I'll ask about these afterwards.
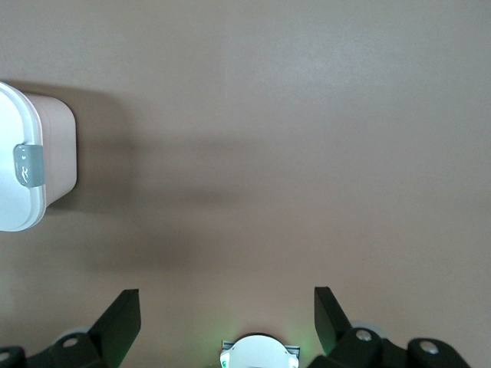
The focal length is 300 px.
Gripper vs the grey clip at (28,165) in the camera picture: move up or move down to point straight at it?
Up
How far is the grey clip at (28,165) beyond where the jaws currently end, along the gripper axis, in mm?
285 mm
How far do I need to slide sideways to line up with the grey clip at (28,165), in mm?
Left by 313 mm
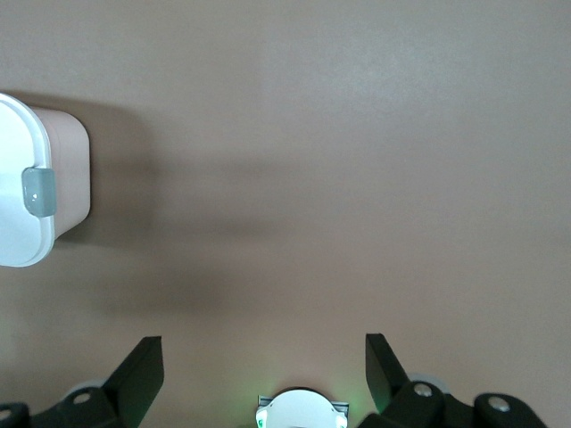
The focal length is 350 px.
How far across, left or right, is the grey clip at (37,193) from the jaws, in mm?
Left by 308 mm
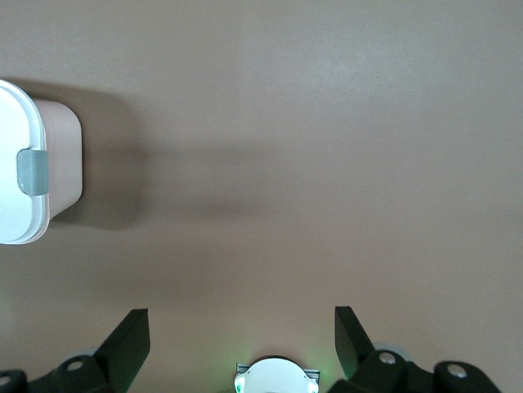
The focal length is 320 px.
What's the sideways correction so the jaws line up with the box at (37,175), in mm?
Left by 304 mm
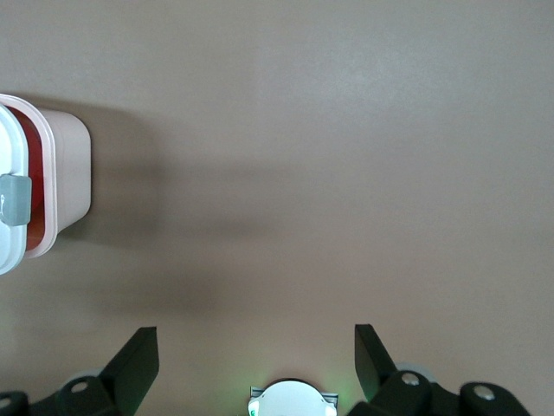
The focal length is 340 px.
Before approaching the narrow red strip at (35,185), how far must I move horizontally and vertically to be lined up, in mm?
Left by 321 mm, up by 58 mm
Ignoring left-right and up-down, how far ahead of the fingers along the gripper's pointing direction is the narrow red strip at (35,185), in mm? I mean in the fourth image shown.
303 mm
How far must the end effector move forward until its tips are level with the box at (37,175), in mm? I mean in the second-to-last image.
287 mm
